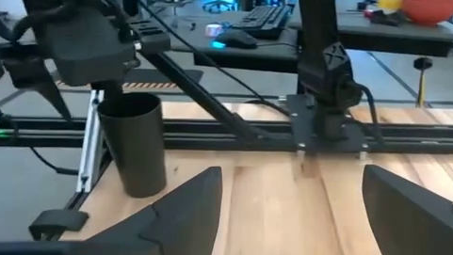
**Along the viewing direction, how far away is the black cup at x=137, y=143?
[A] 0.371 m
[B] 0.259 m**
A

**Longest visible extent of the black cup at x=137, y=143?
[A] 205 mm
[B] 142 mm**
B

